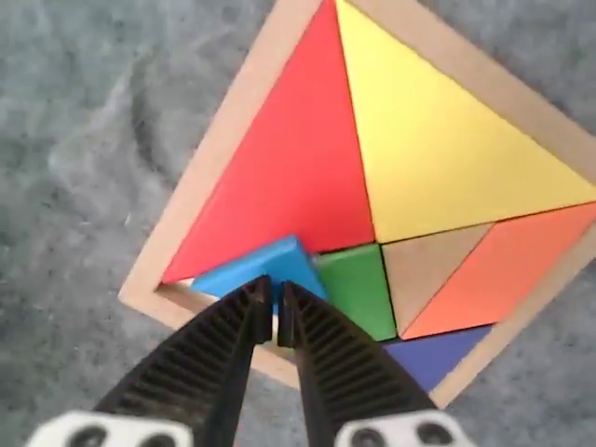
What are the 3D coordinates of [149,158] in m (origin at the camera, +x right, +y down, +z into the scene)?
(-0.048, -0.020, 0.129)

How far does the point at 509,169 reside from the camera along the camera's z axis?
12.2 cm

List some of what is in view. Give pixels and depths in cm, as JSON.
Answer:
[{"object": "yellow triangle", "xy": [438, 158], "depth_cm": 12.0}, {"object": "red triangle", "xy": [290, 178], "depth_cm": 12.2}, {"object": "green square", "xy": [356, 291], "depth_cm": 13.4}, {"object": "tan triangle", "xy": [424, 265], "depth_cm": 13.2}, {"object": "square wooden tray", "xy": [209, 163], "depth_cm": 12.1}]

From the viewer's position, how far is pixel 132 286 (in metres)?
0.14

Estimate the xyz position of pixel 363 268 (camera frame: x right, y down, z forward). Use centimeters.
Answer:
(1.8, 1.4, 13.1)

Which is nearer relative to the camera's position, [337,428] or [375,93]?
[337,428]

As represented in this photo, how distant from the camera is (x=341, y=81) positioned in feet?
0.37

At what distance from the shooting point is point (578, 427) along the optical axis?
6.64 inches

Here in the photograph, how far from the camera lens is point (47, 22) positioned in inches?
4.55

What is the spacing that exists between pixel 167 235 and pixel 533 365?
0.14 meters

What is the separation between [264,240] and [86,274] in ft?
0.21

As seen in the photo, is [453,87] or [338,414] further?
[453,87]

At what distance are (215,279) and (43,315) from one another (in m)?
0.07

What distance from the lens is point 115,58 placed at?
119 millimetres

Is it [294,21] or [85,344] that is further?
[85,344]

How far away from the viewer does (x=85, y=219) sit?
136mm

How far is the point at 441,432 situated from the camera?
7.5 cm

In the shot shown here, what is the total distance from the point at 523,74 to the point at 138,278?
132 mm
